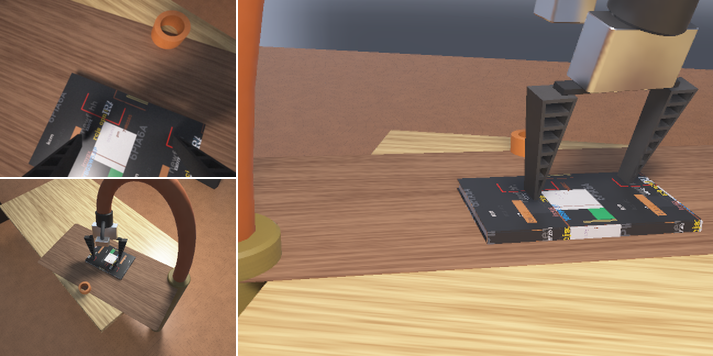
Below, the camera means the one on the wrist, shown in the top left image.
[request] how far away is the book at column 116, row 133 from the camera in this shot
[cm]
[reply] 14.0 cm
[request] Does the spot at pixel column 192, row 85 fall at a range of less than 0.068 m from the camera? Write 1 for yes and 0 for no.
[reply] 0
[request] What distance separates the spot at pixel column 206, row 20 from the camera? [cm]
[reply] 88.8 cm
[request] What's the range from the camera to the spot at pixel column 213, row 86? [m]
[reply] 0.154 m
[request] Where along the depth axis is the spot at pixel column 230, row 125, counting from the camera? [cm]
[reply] 14.4 cm
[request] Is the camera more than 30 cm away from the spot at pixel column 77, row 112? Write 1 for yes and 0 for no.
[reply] 0
